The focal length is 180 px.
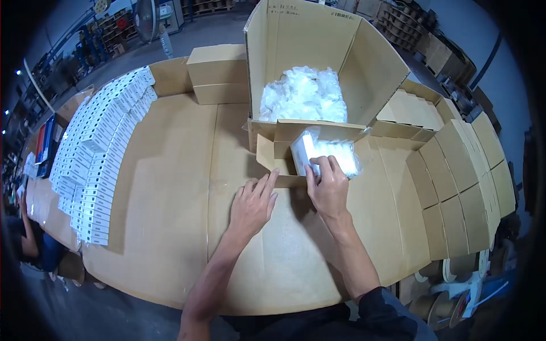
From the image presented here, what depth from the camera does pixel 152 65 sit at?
50.7 centimetres

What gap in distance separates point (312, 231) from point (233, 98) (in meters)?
0.50

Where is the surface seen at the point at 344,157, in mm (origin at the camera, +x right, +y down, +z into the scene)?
(202, -37, 437)

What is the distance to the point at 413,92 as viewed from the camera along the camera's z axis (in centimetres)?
57.3

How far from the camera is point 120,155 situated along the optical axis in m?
0.48

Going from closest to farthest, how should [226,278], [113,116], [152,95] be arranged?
[226,278]
[113,116]
[152,95]

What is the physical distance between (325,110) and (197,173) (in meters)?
0.46

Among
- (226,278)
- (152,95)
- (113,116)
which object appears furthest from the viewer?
(152,95)

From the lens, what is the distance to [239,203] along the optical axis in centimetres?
37.4

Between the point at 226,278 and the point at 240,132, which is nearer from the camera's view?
the point at 226,278

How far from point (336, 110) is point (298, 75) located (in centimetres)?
17.4

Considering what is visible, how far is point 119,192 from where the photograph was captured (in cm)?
43.8

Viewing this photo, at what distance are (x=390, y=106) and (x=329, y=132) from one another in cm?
35.6

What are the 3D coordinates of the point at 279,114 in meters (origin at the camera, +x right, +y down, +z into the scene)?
(0.034, -0.180, 0.542)

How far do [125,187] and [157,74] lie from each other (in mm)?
469

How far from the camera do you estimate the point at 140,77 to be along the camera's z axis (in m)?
0.46

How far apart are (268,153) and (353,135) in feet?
0.73

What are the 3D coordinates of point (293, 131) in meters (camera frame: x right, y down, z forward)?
(0.065, -0.104, 0.458)

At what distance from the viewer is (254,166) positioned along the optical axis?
50.8 centimetres

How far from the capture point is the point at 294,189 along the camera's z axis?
0.48 meters

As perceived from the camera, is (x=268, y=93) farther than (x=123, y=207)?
Yes

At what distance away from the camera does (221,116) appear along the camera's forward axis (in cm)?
57.5

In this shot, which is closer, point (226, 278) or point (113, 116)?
point (226, 278)
